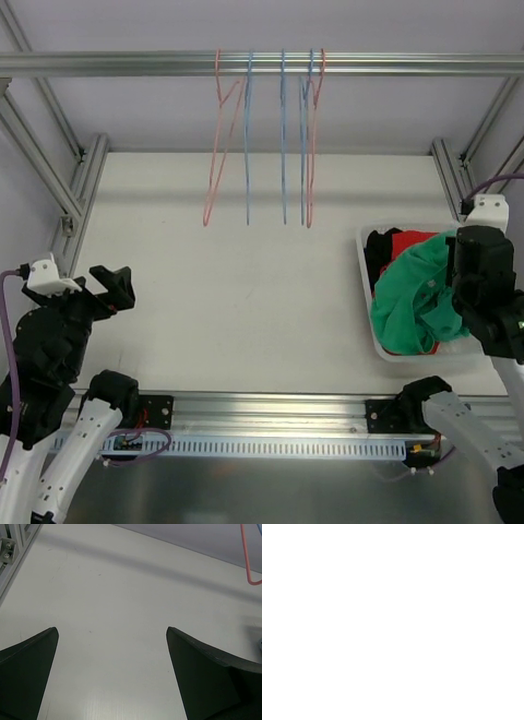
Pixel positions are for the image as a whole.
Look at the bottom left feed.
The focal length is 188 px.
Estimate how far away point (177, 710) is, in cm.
41.2
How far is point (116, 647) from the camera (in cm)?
44.9
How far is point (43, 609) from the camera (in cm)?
44.5
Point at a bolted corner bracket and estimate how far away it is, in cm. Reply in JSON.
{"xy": [5, 549], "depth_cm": 43.4}
